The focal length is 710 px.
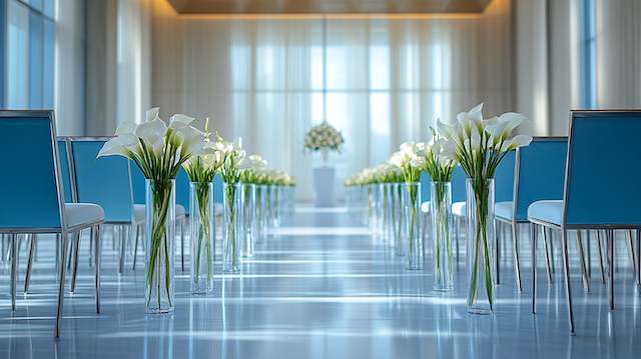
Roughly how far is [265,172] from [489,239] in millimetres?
3851

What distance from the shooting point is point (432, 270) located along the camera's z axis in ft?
14.3

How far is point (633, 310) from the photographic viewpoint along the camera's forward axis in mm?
2949

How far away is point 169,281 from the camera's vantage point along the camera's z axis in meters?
2.80

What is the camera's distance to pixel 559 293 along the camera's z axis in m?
3.43

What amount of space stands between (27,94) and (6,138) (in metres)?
7.77

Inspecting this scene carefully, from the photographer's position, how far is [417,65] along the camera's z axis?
54.5 feet

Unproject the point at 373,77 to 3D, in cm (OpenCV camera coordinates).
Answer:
(124, -241, 1681)

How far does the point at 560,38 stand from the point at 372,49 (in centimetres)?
497

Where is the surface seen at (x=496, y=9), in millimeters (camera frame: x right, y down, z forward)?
(3956, -3832, 16031)

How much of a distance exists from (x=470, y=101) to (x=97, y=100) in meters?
8.33

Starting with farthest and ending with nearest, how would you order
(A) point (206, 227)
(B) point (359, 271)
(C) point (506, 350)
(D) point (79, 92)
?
(D) point (79, 92) > (B) point (359, 271) > (A) point (206, 227) > (C) point (506, 350)

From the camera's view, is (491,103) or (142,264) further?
(491,103)

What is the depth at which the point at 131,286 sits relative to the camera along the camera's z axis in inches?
147

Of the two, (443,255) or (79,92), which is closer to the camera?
(443,255)

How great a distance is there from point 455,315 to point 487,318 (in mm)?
129

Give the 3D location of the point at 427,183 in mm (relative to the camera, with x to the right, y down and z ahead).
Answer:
(833, 31, 5562)

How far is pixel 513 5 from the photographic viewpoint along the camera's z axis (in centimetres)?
1552

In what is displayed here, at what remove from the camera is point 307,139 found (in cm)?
1312

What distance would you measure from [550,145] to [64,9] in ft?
31.8

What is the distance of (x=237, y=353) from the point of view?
216cm

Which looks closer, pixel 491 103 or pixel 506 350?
pixel 506 350

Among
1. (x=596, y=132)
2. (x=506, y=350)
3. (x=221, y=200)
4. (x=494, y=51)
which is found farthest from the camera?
(x=494, y=51)
